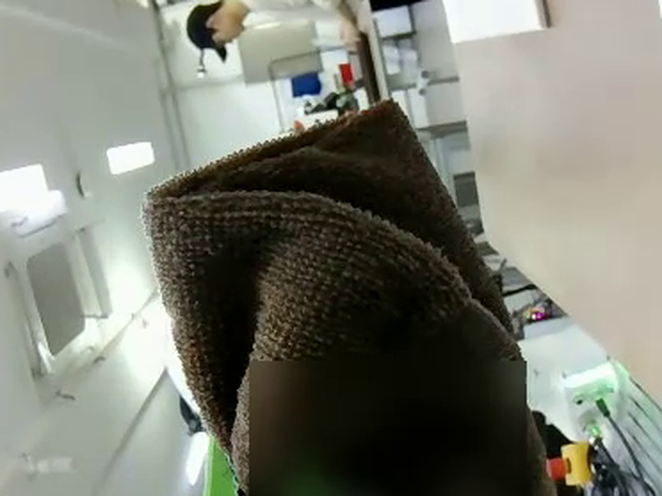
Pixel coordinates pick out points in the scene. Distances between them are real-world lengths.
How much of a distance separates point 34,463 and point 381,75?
209.5 centimetres

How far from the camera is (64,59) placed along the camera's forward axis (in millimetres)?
3551

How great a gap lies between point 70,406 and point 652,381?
2969 mm

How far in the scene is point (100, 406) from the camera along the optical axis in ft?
10.778

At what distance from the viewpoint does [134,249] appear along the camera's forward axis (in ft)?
13.665

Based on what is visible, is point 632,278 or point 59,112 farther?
point 59,112

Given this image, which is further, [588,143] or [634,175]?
[588,143]

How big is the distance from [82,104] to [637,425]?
3667mm

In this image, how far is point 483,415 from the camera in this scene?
0.103 meters

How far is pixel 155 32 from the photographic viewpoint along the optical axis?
17.922 ft

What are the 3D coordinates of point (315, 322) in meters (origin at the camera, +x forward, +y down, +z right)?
(0.113, 0.013, -0.003)

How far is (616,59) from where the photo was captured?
0.492 m

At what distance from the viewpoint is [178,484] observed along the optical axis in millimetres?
4244

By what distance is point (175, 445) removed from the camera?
14.250 feet

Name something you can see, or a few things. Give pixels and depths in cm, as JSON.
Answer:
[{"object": "cloth", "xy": [326, 276], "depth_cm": 11.2}]

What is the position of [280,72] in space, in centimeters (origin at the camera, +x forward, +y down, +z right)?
(556.5, -155.0, -42.0)

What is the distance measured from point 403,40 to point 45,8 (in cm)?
285.0

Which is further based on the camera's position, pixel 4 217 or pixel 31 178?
pixel 31 178
